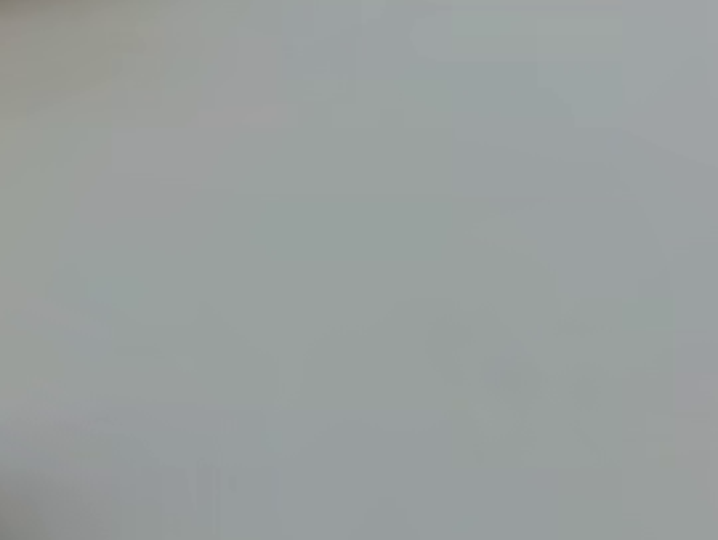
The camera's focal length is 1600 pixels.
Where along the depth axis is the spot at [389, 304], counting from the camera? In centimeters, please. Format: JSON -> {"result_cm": 44.4}
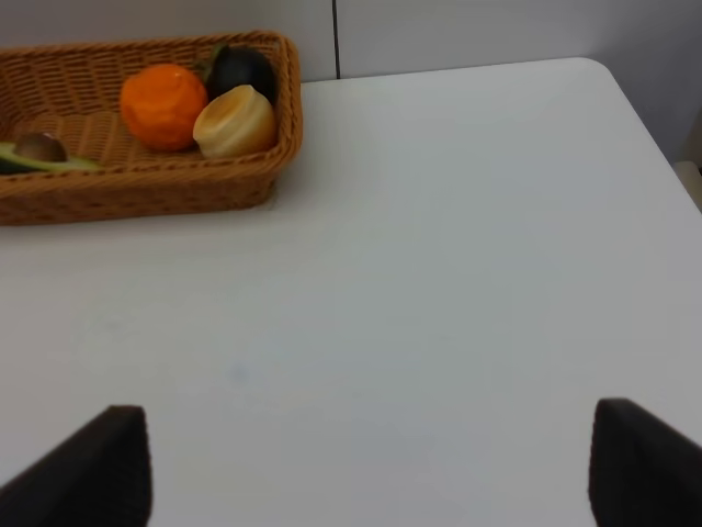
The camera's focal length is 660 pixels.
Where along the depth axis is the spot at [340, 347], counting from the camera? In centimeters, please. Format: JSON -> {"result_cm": 44.1}
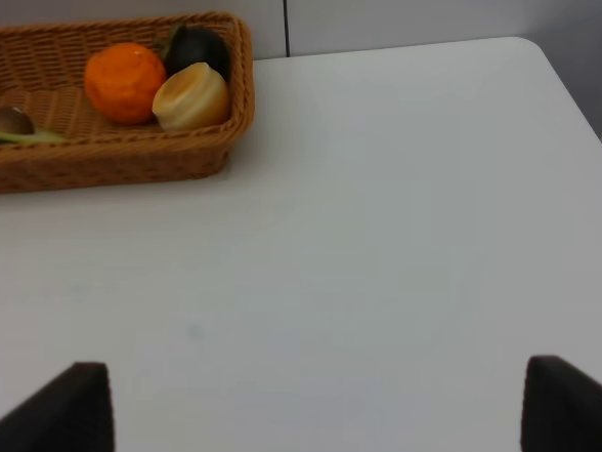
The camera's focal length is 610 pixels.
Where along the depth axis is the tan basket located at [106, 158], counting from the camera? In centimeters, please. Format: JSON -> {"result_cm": 48.4}
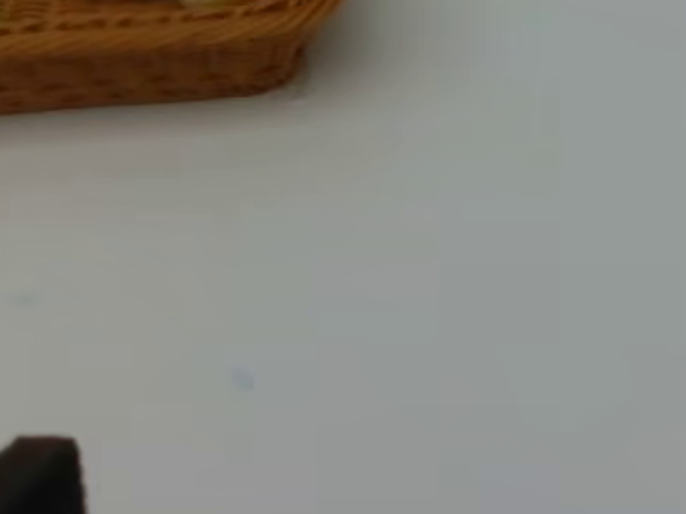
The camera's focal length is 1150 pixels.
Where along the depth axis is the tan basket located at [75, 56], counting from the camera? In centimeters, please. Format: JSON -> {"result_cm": 48.9}
